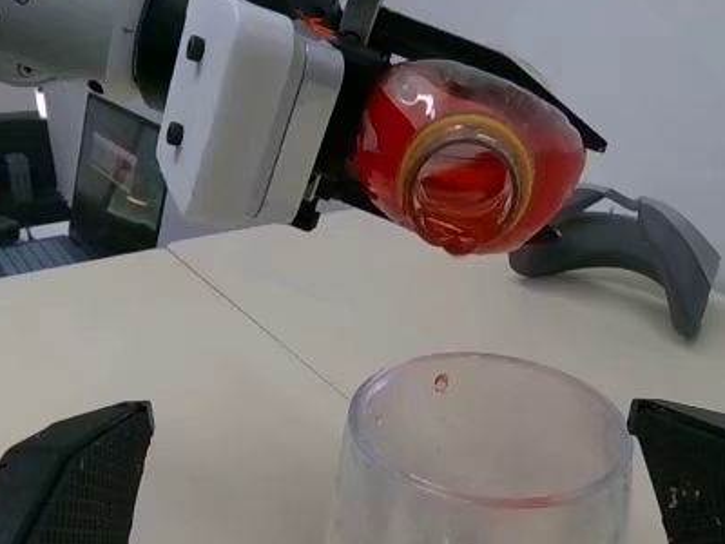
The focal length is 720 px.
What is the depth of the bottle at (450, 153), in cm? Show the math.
Real span: about 5.5 cm
Endpoints: (365, 110), (558, 207)
Span in pixels = sqrt((558 - 365)^2 + (207 - 110)^2) = 216 px
Distance from the camera = focal length * real span / span in pixels = 720 * 5.5 / 216 = 18.3 cm
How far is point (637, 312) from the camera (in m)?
0.590
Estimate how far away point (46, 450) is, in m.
0.076
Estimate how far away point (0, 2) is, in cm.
20.7
